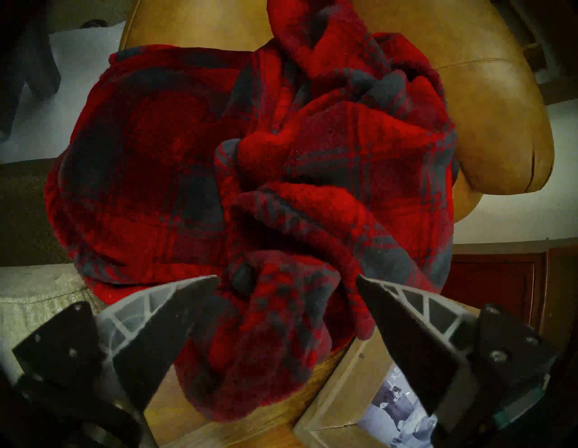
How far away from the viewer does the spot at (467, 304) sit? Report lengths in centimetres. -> 98.9 cm
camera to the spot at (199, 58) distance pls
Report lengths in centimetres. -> 27.2 cm
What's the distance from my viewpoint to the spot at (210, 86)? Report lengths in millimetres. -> 209 mm
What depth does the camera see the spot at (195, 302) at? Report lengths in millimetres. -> 94 mm
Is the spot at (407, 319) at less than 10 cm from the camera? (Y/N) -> Y
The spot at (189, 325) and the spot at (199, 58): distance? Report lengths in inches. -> 13.1 in
